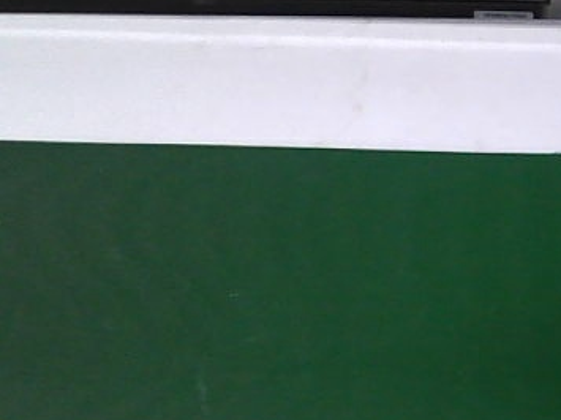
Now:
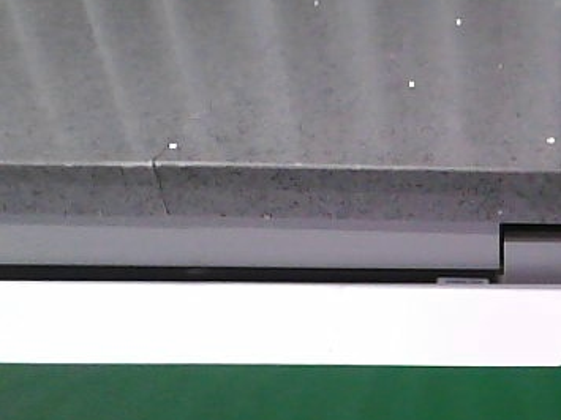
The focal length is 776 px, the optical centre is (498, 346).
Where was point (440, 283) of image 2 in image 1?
[477, 18]
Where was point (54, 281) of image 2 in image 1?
[50, 15]
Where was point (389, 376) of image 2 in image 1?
[426, 163]
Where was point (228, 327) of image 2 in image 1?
[245, 76]
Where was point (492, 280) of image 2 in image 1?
[537, 13]
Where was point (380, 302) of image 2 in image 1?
[410, 44]
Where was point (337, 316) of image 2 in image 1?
[364, 63]
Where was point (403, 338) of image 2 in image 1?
[438, 93]
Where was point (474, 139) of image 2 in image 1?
out of view
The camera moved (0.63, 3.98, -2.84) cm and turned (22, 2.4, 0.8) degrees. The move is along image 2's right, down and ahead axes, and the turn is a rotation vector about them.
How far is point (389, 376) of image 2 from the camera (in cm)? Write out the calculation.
Match in image 1: (426, 163)
Lens distortion: small
Without the rotation = (426, 163) rotated by (-22, -2.4, -0.8) degrees = (394, 466)
Shift in y = 466 - 376 = 90 px
Pixels from centre = 466 - 346 = 120 px
Depth = (focal length * move down - pixels from centre * move ahead) / shift = (776 * 3.98 - 120 * (-2.84)) / 90 = (3088.48 - (-340.8)) / 90 = 3429.28 / 90 = 38.1 cm
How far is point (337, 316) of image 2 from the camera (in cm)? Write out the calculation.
Match in image 1: (364, 63)
Lens distortion: small
Without the rotation = (364, 63) rotated by (-22, -2.4, -0.8) degrees = (337, 374)
Shift in y = 374 - 316 = 58 px
Pixels from centre = 374 - 346 = 28 px
Depth = (focal length * move down - pixels from centre * move ahead) / shift = (776 * 3.98 - 28 * (-2.84)) / 58 = (3088.48 - (-79.52)) / 58 = 3168 / 58 = 54.6 cm
